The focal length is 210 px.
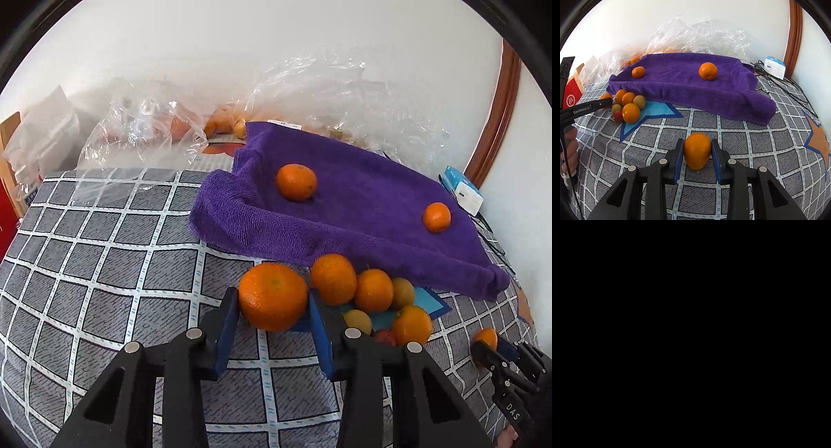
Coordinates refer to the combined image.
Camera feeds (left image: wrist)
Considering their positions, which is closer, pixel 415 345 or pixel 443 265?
pixel 415 345

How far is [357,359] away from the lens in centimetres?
6.1

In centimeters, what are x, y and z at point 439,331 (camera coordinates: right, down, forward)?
(15.4, 8.6, 13.5)

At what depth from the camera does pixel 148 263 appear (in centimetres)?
13.4

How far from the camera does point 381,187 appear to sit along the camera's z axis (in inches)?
10.98

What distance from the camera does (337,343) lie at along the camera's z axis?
0.072 metres

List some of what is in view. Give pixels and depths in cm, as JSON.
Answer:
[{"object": "grey checked cloth", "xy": [103, 258], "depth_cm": 12.7}]

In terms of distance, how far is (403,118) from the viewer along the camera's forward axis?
30.6 cm

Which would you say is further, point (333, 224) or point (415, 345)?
point (333, 224)

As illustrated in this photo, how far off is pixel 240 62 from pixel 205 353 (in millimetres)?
440

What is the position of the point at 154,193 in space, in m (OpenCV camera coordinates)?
(-0.115, -0.045, 0.182)

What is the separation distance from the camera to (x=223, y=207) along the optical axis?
0.139 m

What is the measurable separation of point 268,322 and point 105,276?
0.401 feet

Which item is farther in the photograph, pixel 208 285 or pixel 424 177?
pixel 424 177

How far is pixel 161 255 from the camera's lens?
14.0 centimetres

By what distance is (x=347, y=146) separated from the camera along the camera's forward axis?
284mm

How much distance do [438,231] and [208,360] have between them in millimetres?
297

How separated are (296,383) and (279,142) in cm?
26.6
